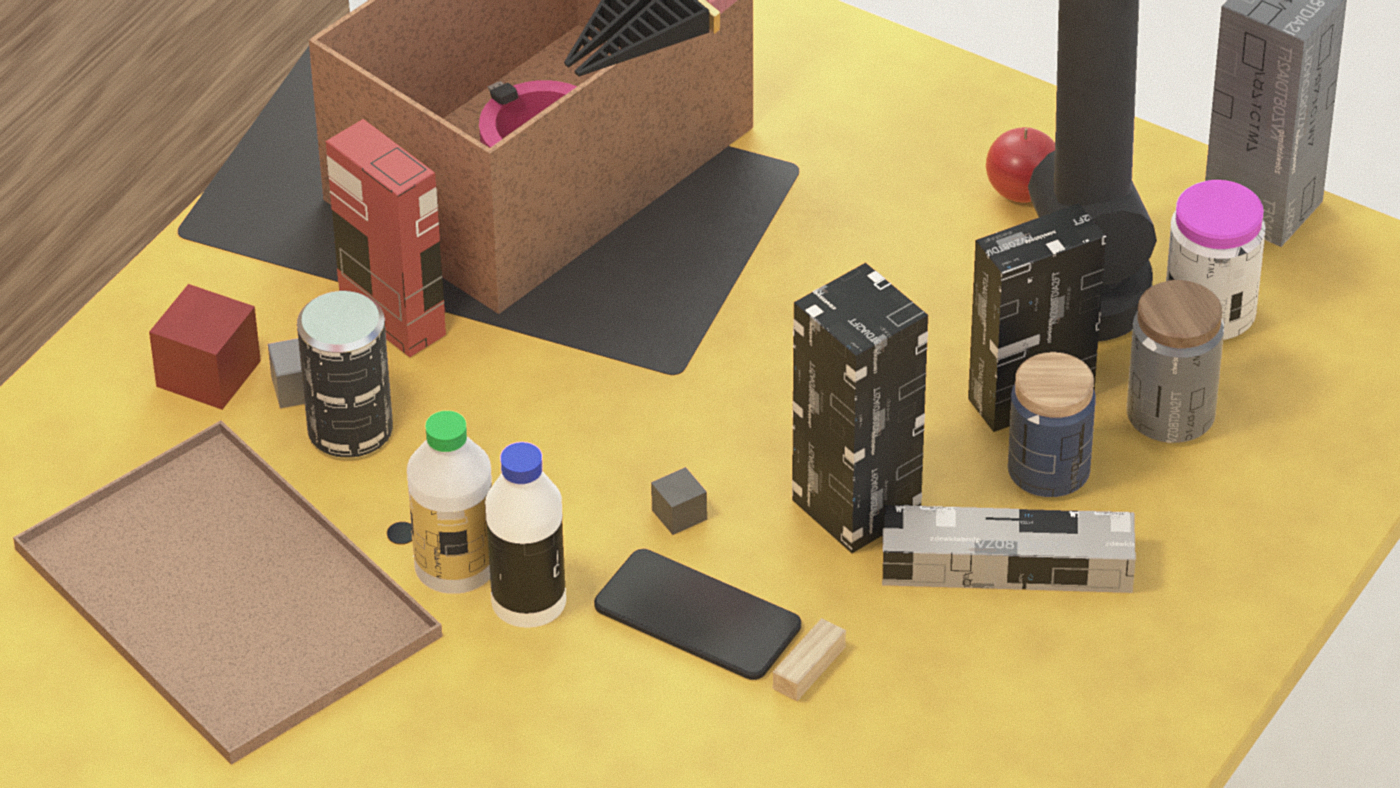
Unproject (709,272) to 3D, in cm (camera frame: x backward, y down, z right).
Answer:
(-360.0, -9.7, 0.8)

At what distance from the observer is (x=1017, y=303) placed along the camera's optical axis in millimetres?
3383

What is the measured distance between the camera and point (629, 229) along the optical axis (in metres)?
3.637

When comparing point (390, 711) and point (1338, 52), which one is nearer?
point (390, 711)

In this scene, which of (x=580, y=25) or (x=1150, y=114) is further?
(x=1150, y=114)

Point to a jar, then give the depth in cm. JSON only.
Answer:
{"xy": [1051, 425], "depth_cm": 336.0}

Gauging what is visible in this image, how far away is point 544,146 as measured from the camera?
3.501m

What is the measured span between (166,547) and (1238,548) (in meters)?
0.805

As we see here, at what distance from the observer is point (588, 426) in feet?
11.417

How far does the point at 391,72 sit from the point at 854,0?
1293 mm

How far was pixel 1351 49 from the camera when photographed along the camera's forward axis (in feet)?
15.722

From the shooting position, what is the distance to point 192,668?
10.833 feet

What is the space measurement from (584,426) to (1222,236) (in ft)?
1.679

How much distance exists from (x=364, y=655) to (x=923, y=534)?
16.64 inches

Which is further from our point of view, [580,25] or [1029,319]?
[580,25]

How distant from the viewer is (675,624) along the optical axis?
332.1 cm

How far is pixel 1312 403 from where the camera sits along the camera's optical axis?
3.491m

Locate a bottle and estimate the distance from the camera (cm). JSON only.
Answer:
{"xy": [449, 506], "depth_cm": 329.0}

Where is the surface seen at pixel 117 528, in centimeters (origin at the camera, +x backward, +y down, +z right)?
(-340.3, 10.2, -44.0)
